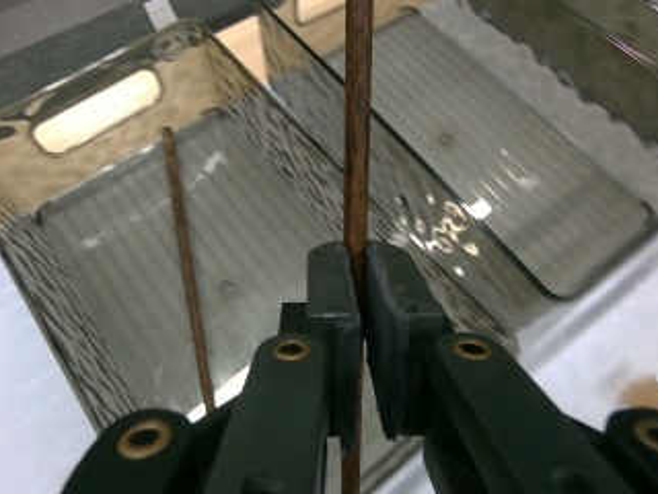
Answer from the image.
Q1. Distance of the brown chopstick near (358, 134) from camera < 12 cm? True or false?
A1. True

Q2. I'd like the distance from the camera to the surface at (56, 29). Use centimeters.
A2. 135.1 cm

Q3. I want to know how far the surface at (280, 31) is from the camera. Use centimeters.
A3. 27.3 cm

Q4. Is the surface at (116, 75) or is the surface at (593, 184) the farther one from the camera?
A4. The surface at (593, 184)

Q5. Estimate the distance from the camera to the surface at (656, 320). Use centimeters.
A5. 26.9 cm

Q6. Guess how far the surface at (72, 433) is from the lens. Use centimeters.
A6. 23.6 cm

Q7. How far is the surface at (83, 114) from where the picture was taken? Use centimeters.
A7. 26.7 cm

